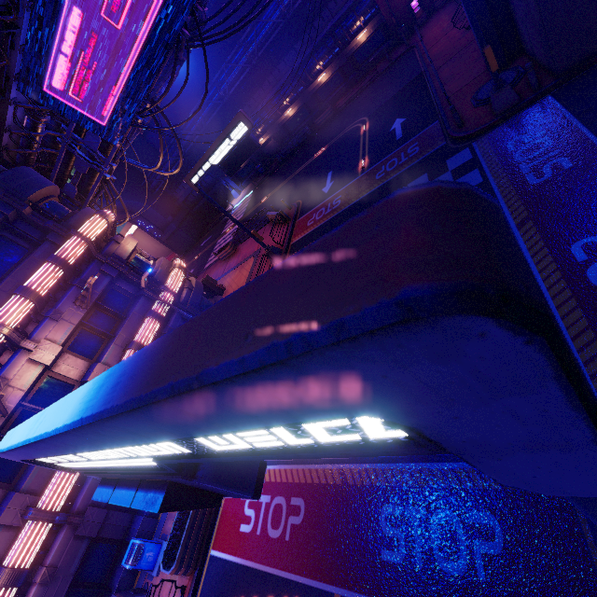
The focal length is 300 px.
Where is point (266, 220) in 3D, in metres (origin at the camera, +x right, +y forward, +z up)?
(-2.97, 27.52, 7.18)

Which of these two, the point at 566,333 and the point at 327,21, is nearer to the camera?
the point at 566,333

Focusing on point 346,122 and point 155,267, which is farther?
point 346,122

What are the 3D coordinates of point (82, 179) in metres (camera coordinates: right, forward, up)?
(-14.14, 19.55, 7.79)

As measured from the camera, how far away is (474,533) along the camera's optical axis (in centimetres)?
585

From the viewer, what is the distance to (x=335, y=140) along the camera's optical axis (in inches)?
1037

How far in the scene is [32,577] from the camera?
1007 cm

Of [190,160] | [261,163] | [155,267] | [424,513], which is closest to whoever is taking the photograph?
[424,513]

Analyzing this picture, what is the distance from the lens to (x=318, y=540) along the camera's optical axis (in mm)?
7895

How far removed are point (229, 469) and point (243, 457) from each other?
1.22m

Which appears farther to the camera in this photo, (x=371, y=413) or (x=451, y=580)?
(x=451, y=580)

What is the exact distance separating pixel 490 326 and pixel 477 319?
0.02 metres

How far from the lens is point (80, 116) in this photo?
15148mm

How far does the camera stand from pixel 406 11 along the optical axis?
26.8 metres

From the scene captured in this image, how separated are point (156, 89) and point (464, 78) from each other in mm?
15927

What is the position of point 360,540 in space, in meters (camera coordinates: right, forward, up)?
(1.49, 7.19, -5.83)

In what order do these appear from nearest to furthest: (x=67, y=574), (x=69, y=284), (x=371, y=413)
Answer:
(x=371, y=413), (x=67, y=574), (x=69, y=284)

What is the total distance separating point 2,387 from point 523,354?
15.8 metres

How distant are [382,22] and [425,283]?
1528 inches

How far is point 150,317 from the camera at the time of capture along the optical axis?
49.9 feet

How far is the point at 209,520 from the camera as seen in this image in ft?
35.7

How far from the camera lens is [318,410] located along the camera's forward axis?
2.09 feet

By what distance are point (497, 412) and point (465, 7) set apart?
49.2 ft
